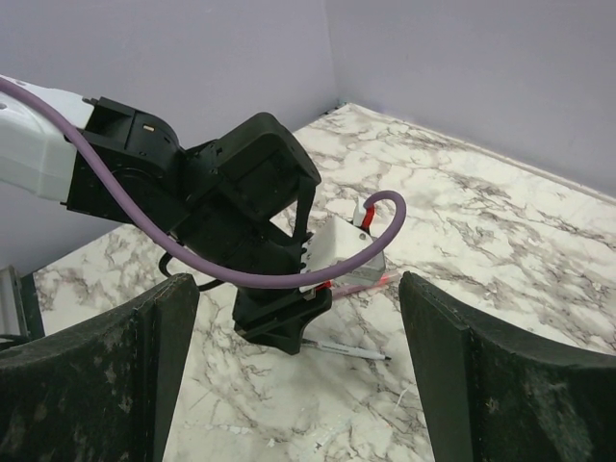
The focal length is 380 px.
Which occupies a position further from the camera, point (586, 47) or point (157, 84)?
point (157, 84)

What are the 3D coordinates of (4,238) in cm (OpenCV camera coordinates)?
(-50.4, 0.7, 61.3)

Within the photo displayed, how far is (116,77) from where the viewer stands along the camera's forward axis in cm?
59.7

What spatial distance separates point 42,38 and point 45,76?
1.95 inches

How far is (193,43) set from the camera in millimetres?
647

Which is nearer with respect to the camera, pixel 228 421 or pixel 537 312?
pixel 228 421

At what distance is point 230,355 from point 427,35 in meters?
0.585

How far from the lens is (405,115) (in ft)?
2.500

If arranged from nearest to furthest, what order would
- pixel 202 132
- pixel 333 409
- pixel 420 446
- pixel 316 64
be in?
pixel 420 446, pixel 333 409, pixel 202 132, pixel 316 64

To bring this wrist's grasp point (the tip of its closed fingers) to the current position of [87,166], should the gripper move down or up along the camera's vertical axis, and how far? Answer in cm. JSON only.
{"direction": "up", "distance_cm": 6.1}

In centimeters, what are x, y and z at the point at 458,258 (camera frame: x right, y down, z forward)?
(19.1, 3.2, 48.6)

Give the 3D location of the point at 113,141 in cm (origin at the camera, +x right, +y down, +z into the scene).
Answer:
(-12.5, -5.9, 23.6)

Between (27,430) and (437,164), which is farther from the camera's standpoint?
(437,164)

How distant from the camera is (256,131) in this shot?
0.873ft

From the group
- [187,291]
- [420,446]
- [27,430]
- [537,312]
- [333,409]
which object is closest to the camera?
[27,430]

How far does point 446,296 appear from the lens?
0.369 feet

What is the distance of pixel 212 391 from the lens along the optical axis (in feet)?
1.364

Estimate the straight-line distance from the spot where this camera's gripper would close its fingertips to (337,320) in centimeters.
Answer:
31.7

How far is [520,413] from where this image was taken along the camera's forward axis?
6.3 centimetres

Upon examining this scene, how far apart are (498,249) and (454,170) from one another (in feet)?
0.594

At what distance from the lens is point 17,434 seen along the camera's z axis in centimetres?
6.1

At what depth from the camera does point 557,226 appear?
496 mm

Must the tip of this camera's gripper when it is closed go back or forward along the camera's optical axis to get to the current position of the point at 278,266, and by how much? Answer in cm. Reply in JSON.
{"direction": "forward", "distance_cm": 16.9}

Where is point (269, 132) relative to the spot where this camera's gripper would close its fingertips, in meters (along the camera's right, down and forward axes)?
(-0.023, -0.090, 0.112)

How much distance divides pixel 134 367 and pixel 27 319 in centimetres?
60.3

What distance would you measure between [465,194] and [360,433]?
0.377 metres

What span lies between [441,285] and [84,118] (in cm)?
40.2
